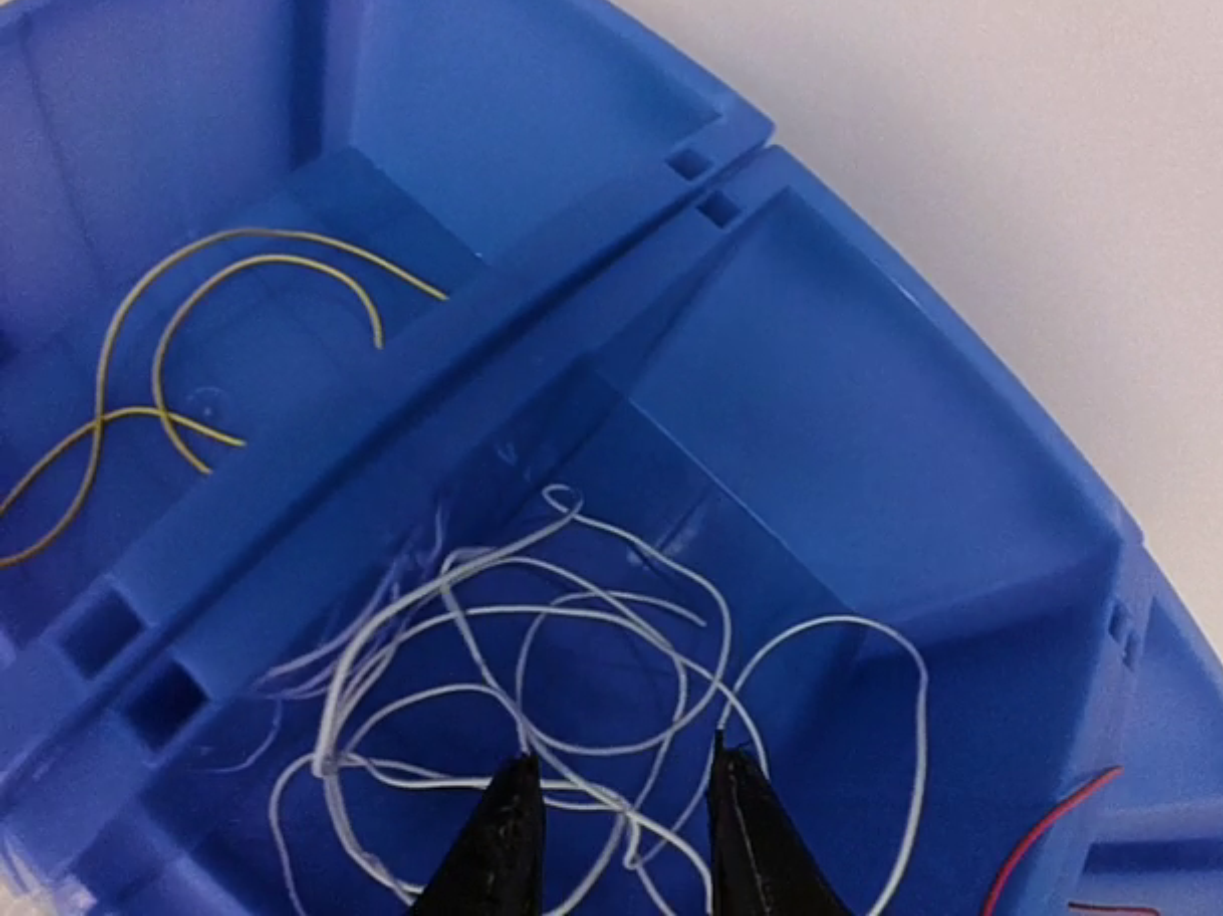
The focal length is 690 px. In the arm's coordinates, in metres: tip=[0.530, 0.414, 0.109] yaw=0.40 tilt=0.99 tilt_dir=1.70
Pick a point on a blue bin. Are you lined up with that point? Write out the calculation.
Blue bin: at (346, 97)
Spot straight below the gripper: (493, 773)
Gap right in the picture ~ -0.080 m
Gap up in the picture ~ 0.215 m
Picture right, in the arm's axes = (cos(yaw), sin(yaw)) = (cos(0.40), sin(0.40)) = (0.921, 0.389)
Picture up, in the arm's axes = (-sin(yaw), cos(yaw)) = (-0.389, 0.921)
Move = gap right * picture right + gap up * picture up = -0.080 * (0.921, 0.389) + 0.215 * (-0.389, 0.921) = (-0.157, 0.167) m
New position = tip + move = (0.530, 0.414) + (-0.157, 0.167) = (0.373, 0.581) m
Distance to move = sqrt((-0.157)**2 + 0.167**2) = 0.229 m
Lined up (within 0.02 m)? 0.229 >= 0.02, so no
